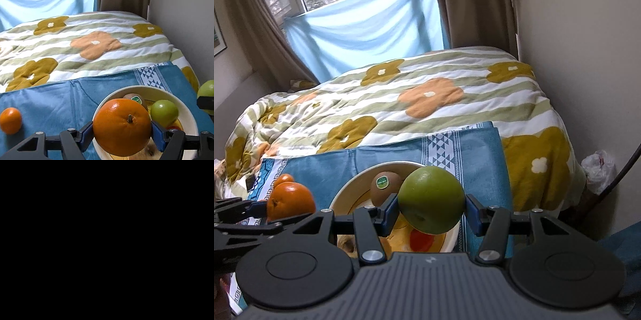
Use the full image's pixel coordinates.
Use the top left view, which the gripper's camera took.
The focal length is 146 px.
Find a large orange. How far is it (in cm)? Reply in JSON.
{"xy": [122, 127], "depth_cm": 11.5}
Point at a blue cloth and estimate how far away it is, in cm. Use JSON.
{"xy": [51, 99], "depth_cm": 30.9}
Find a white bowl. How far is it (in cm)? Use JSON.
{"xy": [188, 112], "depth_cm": 28.1}
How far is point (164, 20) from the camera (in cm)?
111.3
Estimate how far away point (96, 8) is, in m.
1.302
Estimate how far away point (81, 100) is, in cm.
31.6
